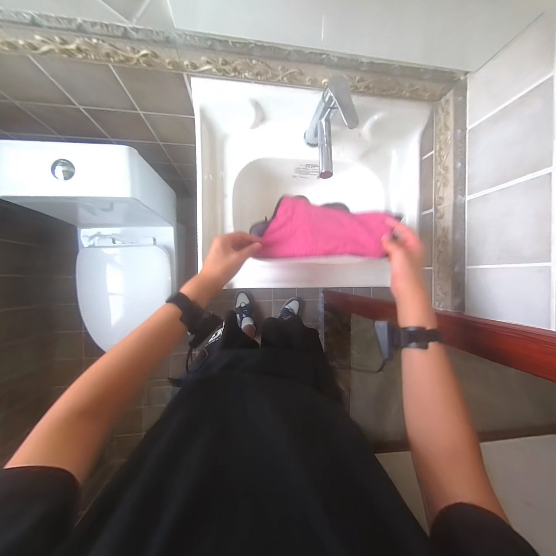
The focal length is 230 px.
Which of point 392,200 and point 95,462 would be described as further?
point 392,200

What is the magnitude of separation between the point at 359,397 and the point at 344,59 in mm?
1563

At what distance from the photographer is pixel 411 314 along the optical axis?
407mm

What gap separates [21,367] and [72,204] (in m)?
0.716

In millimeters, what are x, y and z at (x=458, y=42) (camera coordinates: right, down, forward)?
(410, -534, 531)

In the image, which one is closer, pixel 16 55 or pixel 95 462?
pixel 95 462

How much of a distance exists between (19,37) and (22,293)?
1236 millimetres

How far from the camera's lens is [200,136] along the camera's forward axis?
0.568 meters

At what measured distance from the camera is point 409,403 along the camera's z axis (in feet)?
1.256

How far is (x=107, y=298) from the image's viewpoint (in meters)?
1.067

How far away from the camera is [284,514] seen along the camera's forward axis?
0.197 metres

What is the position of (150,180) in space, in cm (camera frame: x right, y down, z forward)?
(-42.5, -32.7, 78.2)

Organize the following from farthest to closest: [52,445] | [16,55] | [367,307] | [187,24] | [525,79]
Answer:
[367,307] → [187,24] → [16,55] → [525,79] → [52,445]

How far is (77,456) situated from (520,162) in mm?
772

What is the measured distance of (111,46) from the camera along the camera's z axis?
0.456 metres

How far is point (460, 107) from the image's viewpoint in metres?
0.526

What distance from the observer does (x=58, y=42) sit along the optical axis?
1.469ft

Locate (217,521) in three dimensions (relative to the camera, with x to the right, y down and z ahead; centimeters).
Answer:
(-4.8, 19.3, 18.6)

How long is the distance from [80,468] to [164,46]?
0.686 m

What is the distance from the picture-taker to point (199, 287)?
0.393 meters

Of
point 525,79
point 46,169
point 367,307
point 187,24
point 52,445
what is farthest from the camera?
point 367,307

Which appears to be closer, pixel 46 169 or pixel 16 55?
pixel 16 55

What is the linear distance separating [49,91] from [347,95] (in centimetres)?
73.5
